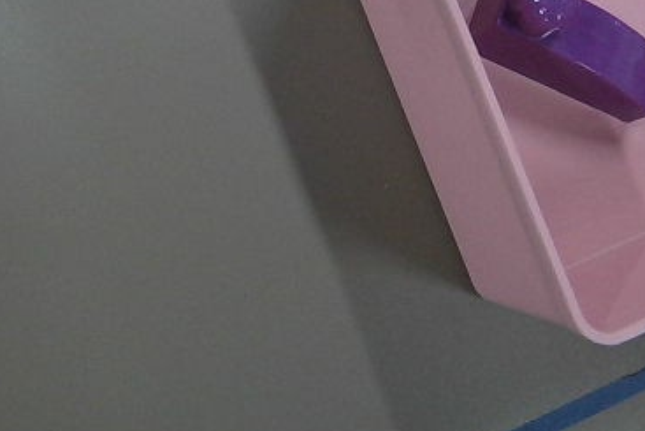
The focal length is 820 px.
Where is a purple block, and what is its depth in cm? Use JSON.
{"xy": [533, 27], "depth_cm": 36.1}
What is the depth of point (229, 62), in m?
0.382
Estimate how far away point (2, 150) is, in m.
0.357
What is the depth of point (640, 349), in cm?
40.0
